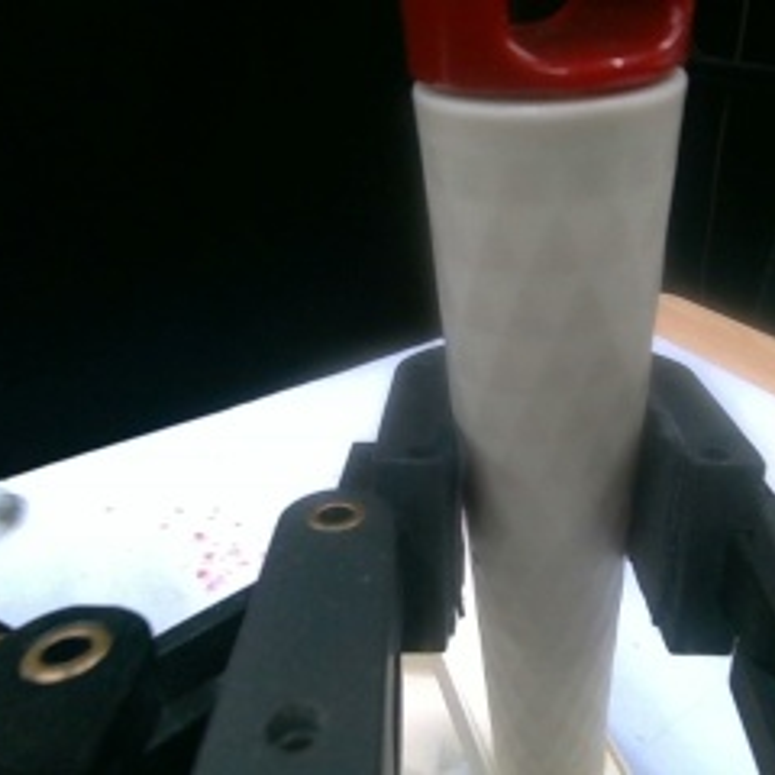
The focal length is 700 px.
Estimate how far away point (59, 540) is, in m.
0.306
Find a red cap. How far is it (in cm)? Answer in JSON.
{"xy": [547, 40], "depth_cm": 5.9}
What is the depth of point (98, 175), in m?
0.650
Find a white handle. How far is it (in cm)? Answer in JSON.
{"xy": [547, 372], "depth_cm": 7.4}
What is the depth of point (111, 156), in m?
0.651
